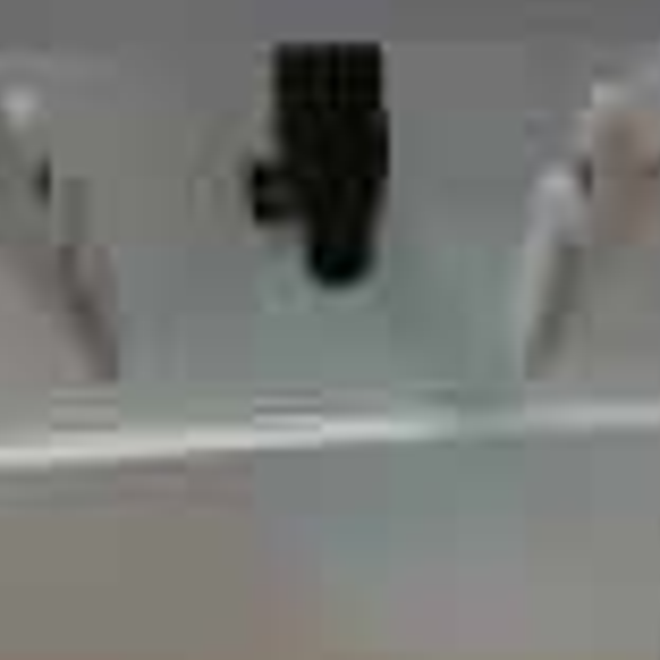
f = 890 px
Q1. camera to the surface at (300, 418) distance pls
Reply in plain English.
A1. In camera coordinates, the surface at (300, 418) has a depth of 37.2 cm.

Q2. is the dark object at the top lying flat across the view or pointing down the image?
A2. it's pointing down the image from the top edge.

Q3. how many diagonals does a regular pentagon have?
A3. a regular pentagon has five diagonals.

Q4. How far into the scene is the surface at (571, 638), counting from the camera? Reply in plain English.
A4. Measured from the camera, the surface at (571, 638) is 43.5 cm away.

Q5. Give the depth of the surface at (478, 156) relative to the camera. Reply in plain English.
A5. The camera depth at the surface at (478, 156) is 32.1 cm.

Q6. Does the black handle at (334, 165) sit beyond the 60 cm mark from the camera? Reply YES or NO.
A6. NO

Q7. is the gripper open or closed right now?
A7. it's open, with a wide gap between the two fingers.

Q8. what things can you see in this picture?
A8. there are two pale gripper fingers, a black object with a rounded end, and a shiny whitish strip running across a plain grey background.

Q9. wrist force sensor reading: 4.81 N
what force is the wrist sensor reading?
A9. 4.81 N

